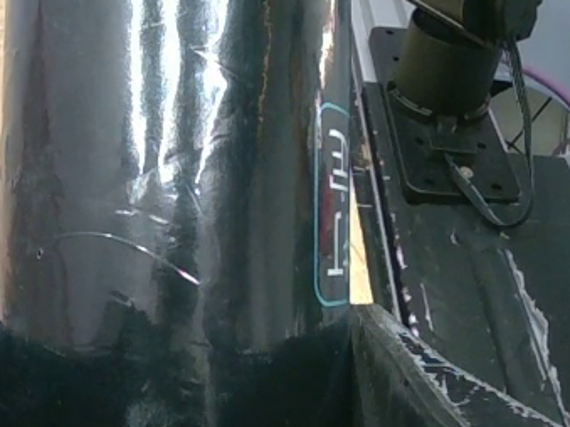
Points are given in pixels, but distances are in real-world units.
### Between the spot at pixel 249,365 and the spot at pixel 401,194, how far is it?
0.34 m.

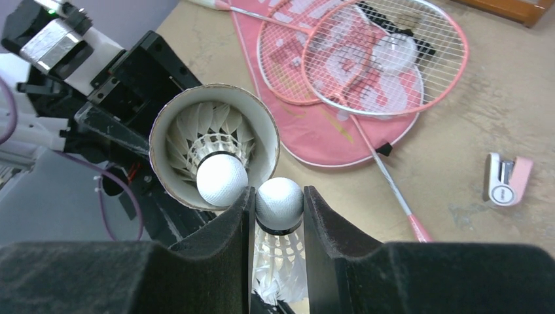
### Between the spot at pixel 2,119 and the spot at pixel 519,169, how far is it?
0.66 m.

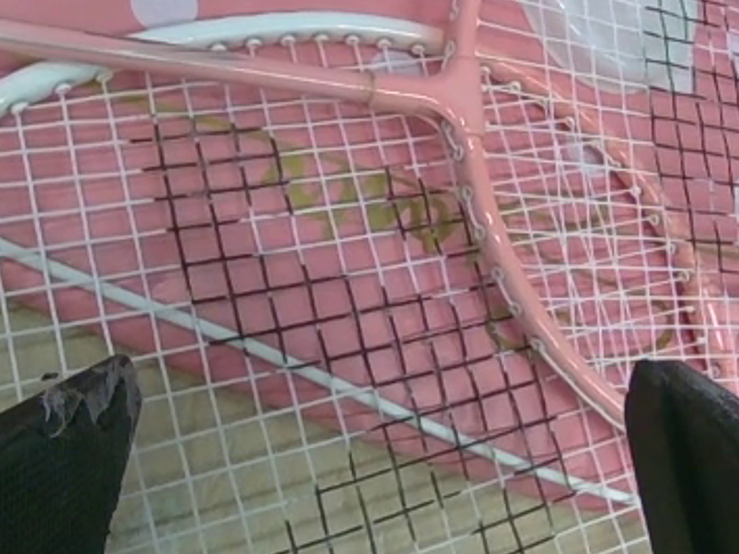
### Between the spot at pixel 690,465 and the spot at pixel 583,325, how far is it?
0.12 m.

